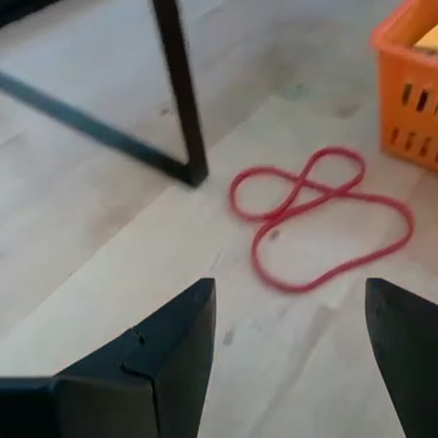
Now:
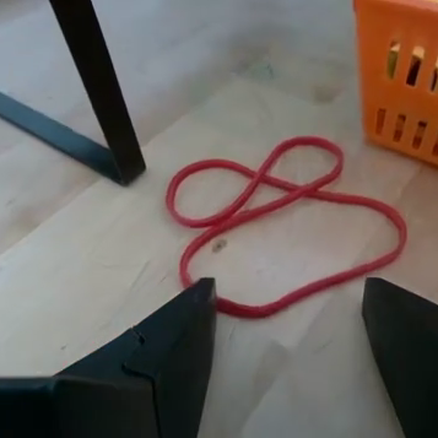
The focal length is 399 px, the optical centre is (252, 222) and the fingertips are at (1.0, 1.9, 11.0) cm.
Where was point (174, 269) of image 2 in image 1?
[244, 255]
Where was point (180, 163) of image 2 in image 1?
[237, 169]
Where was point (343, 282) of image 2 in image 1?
[367, 262]
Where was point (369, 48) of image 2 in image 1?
[388, 84]
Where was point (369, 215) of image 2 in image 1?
[386, 210]
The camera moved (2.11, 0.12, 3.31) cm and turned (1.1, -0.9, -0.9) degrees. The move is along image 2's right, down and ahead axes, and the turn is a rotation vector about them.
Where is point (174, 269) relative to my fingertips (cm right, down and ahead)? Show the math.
In image 1: (244, 255)
Lens distortion: small
Corrected for the turn = (244, 255) rotated by (-1.1, 0.9, 0.9) degrees = (250, 263)
Shift in x = 250 - 174 = 76 px
Pixels from centre = 250 - 252 = -2 px
Depth = (focal length * move right - pixels from centre * move ahead) / shift = (399 * 2.11 - (-2) * 3.31) / 76 = (841.89 - (-6.62)) / 76 = 848.51 / 76 = 11.2 cm
Right of the camera = (x - centre x) * depth / focal length = (174 - 252) * 11.2 / 399 = -2.2 cm
Down from the camera = (y - centre y) * depth / focal length = (269 - 222) * 11.2 / 399 = 1.3 cm
From the fingertips = (right, down, depth) - fingertips = (-2.2, 1.3, 11.2) - (1.0, 1.9, 11.0) = (-3.2, -0.6, 0.2) cm
Would closing now pinch that exact spot? maybe
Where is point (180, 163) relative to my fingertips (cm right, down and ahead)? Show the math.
In image 1: (237, 169)
Lens distortion: small
Corrected for the turn = (237, 169) rotated by (-1.1, 0.9, 0.9) degrees = (244, 177)
Shift in x = 244 - 180 = 64 px
Pixels from centre = 244 - 252 = -8 px
Depth = (focal length * move right - pixels from centre * move ahead) / shift = (399 * 2.11 - (-8) * 3.31) / 64 = (841.89 - (-26.48)) / 64 = 868.37 / 64 = 13.6 cm
Right of the camera = (x - centre x) * depth / focal length = (180 - 252) * 13.6 / 399 = -2.5 cm
Down from the camera = (y - centre y) * depth / focal length = (163 - 222) * 13.6 / 399 = -2.0 cm
From the fingertips = (right, down, depth) - fingertips = (-2.5, -2.0, 13.6) - (1.0, 1.9, 11.0) = (-3.5, -3.9, 2.6) cm
Would closing now pinch that exact spot? no
